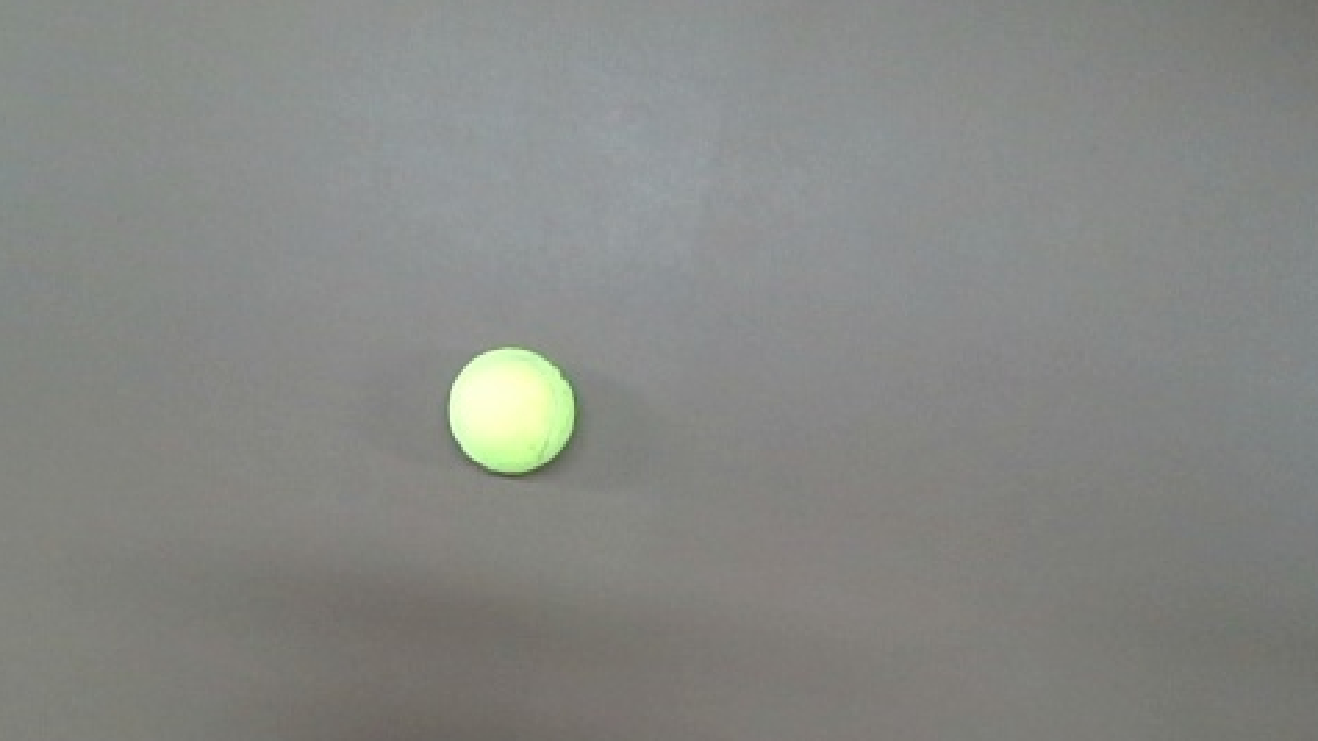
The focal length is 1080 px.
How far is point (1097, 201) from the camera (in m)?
0.572
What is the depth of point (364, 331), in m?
0.589
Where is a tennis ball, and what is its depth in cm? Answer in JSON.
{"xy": [509, 395], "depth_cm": 55.5}
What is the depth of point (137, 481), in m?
0.604
